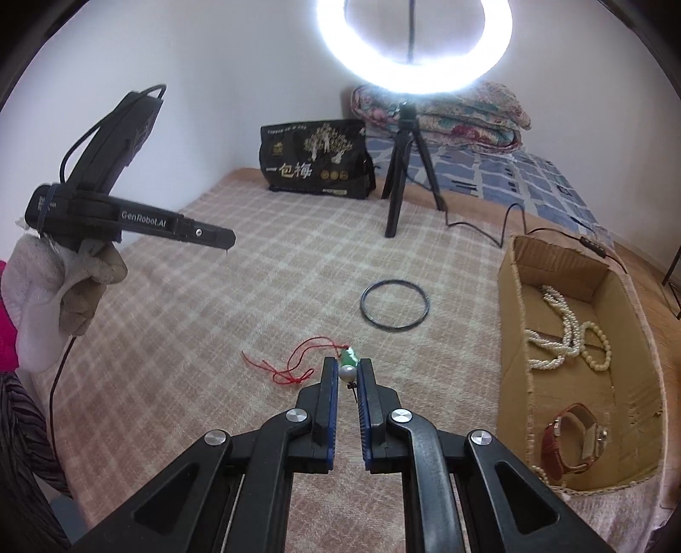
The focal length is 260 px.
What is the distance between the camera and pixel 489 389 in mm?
188

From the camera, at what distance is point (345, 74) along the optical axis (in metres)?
0.856

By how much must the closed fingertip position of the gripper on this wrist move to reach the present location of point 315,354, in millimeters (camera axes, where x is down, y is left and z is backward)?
(16, 25, -101)

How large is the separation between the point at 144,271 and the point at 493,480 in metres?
0.484

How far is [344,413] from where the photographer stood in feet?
0.619

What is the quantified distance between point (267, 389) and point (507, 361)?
0.674 ft

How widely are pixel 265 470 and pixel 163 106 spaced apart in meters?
0.664

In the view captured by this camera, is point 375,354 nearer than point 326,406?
No

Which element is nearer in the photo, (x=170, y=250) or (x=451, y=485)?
(x=451, y=485)

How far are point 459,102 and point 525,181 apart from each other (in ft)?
1.358

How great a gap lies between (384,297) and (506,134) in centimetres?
98.9

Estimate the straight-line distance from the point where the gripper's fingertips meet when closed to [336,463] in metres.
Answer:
0.090

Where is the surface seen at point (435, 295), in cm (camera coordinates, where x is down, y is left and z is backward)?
(0.0, -10.1, -27.3)

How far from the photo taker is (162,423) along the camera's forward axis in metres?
0.178

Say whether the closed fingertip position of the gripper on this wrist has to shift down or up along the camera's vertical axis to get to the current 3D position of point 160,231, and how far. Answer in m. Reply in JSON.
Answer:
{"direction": "up", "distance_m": 0.077}

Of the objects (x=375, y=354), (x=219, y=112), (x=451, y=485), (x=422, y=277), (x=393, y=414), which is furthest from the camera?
(x=219, y=112)

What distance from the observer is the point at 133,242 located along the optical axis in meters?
0.430

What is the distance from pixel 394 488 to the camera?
5.63 inches

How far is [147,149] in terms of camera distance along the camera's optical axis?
0.379 meters

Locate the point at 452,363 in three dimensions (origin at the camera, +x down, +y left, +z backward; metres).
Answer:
(0.060, -0.097, -0.211)

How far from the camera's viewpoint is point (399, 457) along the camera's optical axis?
61mm

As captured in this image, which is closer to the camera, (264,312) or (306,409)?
(306,409)

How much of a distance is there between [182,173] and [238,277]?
0.404 m

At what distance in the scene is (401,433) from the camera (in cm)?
6.8

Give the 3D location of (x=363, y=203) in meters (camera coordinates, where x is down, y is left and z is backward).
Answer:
(-0.163, -0.037, -0.445)

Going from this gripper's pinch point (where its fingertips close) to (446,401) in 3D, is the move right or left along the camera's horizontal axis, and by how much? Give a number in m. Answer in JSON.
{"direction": "right", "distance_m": 0.082}

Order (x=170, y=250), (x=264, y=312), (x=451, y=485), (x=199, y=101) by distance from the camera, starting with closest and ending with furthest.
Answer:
1. (x=451, y=485)
2. (x=264, y=312)
3. (x=170, y=250)
4. (x=199, y=101)
